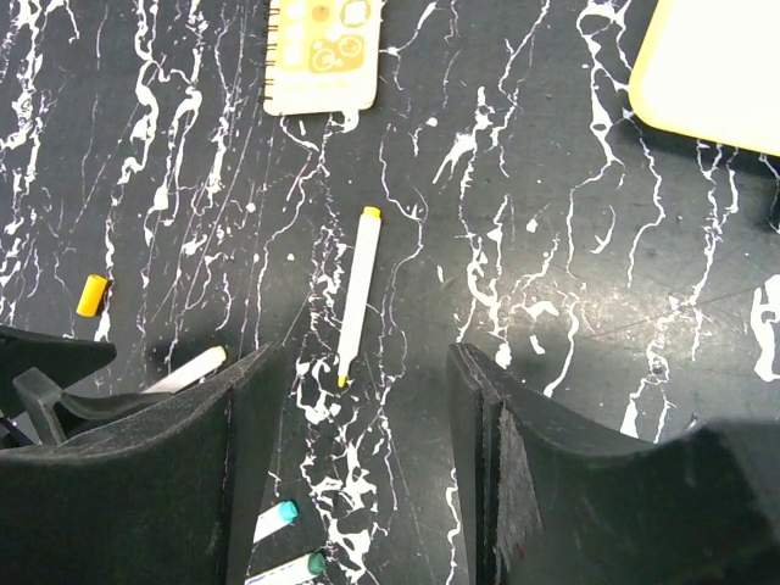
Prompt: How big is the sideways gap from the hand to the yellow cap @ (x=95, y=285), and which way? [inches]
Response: 8.4 in to the left

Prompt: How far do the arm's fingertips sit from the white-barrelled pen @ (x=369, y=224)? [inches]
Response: 6.2 in

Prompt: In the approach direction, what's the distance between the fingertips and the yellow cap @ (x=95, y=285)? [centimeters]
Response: 15.7 cm

